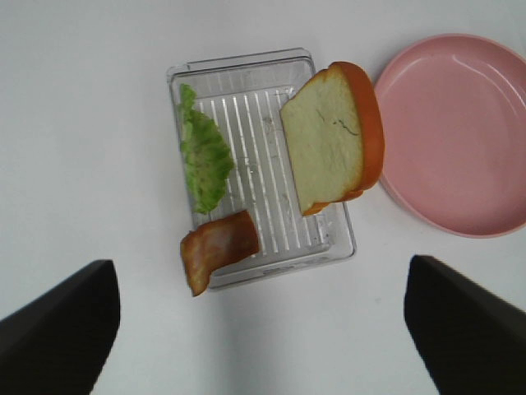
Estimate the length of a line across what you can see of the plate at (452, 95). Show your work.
Actual span ~ 20.1 cm
Edges: (450, 34), (450, 231)
Span in the image = 231 - 34 = 197 px
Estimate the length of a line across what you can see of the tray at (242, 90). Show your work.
Actual span ~ 20.4 cm
Edges: (234, 56), (283, 272)
Span in the image = sqrt((283 - 234)**2 + (272 - 56)**2) = 221 px
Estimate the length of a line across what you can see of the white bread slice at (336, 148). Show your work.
Actual span ~ 10.1 cm
Edges: (321, 71), (347, 199)
Span in the image = sqrt((347 - 321)**2 + (199 - 71)**2) = 131 px
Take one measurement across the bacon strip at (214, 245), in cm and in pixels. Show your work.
Actual span ~ 4.4 cm
Edges: (200, 226), (228, 263)
Span in the image = sqrt((228 - 200)**2 + (263 - 226)**2) = 46 px
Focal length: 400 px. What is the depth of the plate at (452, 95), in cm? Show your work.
Depth = focal length * actual span / span in the image = 400 * 20.1 / 197 = 40.8 cm
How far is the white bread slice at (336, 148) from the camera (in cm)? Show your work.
Depth = focal length * actual span / span in the image = 400 * 10.1 / 131 = 30.8 cm
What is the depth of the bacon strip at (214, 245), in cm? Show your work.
Depth = focal length * actual span / span in the image = 400 * 4.4 / 46 = 38.3 cm
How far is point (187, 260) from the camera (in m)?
0.299
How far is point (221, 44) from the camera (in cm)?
41.9
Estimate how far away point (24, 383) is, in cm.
7.5
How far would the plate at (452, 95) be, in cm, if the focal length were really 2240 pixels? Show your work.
Depth = focal length * actual span / span in the image = 2240 * 20.1 / 197 = 228.5 cm
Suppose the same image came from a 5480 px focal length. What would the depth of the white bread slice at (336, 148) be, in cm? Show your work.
Depth = focal length * actual span / span in the image = 5480 * 10.1 / 131 = 422.5 cm
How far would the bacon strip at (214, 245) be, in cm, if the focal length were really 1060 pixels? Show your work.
Depth = focal length * actual span / span in the image = 1060 * 4.4 / 46 = 101.4 cm
